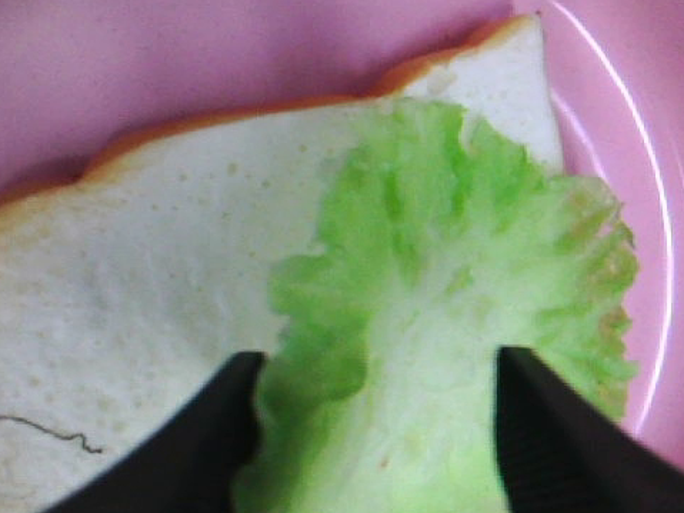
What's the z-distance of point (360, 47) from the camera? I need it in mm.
150 millimeters
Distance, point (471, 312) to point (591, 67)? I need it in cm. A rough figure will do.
7 centimeters
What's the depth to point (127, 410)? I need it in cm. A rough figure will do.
14 centimeters
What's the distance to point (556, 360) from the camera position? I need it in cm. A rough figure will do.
11 centimeters
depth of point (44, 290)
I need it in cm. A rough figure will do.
13 centimeters
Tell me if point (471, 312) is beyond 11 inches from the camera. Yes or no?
no
